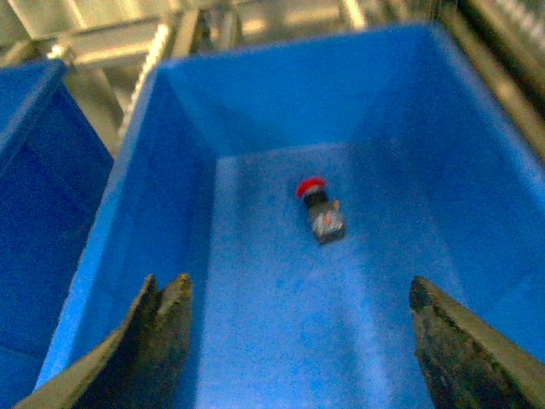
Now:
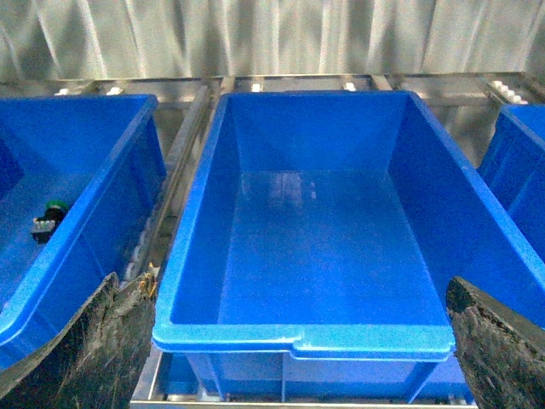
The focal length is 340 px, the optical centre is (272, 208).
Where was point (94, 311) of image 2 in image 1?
on the gripper
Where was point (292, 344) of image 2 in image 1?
out of view
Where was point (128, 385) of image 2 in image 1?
on the gripper
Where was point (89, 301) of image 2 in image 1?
on the gripper
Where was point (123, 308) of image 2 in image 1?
on the gripper
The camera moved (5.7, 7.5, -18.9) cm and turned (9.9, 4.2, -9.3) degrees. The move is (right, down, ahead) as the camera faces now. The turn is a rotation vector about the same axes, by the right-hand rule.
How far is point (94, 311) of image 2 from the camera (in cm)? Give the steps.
Match in image 1: it moves with the camera, so can't triangulate
Estimated depth: about 7.9 cm
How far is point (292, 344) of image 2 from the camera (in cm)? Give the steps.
Match in image 1: out of view, so can't triangulate
Estimated depth: about 25.6 cm
